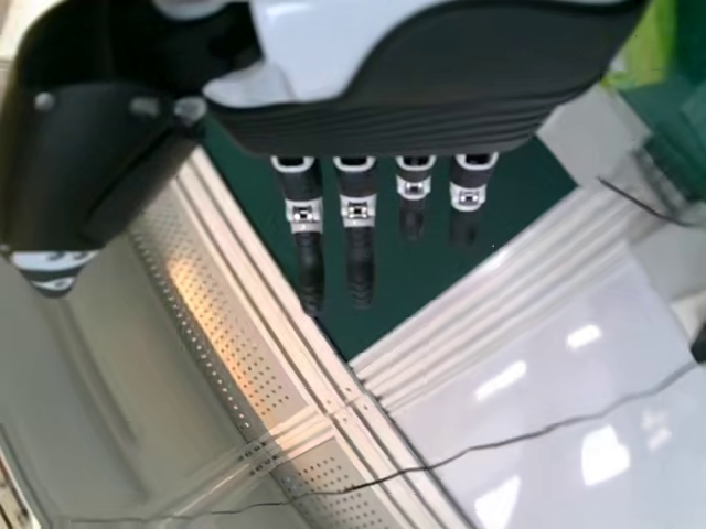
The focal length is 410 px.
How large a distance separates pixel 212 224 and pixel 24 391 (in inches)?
19.82

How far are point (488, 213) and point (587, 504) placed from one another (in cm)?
52.2

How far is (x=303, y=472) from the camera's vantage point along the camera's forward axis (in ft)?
2.802

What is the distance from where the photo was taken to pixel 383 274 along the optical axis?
0.698 metres

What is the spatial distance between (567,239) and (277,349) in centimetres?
56.6

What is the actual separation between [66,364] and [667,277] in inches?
40.87

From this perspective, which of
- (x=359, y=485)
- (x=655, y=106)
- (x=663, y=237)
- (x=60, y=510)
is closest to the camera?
(x=655, y=106)

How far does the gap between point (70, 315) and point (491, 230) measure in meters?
0.847

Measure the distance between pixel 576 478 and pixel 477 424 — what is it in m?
0.196

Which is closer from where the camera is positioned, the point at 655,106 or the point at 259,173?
the point at 655,106

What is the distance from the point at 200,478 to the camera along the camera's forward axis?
2.608ft

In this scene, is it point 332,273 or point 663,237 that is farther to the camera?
point 332,273

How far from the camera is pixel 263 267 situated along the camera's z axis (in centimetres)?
76.6

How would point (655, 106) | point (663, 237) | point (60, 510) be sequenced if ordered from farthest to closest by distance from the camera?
point (60, 510) > point (663, 237) > point (655, 106)

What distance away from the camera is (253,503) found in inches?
33.82

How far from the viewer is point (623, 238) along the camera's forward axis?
1.697 ft

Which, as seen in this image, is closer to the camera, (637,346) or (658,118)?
(658,118)

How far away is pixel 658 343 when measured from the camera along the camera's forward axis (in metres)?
0.511

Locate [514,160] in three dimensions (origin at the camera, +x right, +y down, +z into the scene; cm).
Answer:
(19.6, -15.0, 56.5)

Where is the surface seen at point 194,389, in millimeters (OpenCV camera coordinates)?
(-432, 295, 905)

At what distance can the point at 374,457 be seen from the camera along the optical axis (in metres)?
0.754

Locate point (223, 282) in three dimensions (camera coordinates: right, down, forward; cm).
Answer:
(-32.8, 3.8, 84.9)

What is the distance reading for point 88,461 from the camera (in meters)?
0.624
